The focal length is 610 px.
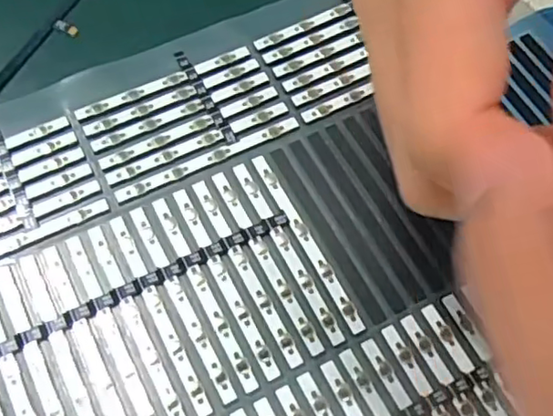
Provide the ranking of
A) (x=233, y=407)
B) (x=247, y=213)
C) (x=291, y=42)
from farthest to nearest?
(x=291, y=42), (x=247, y=213), (x=233, y=407)

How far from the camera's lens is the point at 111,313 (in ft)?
0.540

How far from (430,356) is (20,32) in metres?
0.168

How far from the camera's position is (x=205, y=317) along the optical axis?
0.166 m

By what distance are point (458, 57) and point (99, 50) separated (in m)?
0.133

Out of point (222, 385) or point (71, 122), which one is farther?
point (71, 122)

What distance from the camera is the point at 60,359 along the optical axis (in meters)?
0.159

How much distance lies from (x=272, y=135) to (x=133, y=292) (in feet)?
0.211

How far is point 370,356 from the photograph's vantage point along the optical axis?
6.49 inches

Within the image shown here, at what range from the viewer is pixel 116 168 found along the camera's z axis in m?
0.184

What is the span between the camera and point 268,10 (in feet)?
0.708

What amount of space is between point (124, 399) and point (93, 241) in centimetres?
4.4

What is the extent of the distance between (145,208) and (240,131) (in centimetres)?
3.9

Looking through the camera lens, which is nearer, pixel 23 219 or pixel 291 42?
pixel 23 219

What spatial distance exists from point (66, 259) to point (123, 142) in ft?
0.132

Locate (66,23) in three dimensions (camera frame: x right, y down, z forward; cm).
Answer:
(-7.3, -6.4, 20.9)

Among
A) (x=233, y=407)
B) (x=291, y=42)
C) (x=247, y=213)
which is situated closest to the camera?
(x=233, y=407)

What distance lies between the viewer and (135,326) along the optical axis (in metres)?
0.164

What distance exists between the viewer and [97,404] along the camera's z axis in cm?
15.5

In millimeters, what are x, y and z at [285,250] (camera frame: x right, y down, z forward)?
(3, 12, 176)

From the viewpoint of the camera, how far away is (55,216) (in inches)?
6.89

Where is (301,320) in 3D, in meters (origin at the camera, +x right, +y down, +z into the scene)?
(0.007, 0.031, 0.168)

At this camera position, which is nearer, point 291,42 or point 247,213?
point 247,213
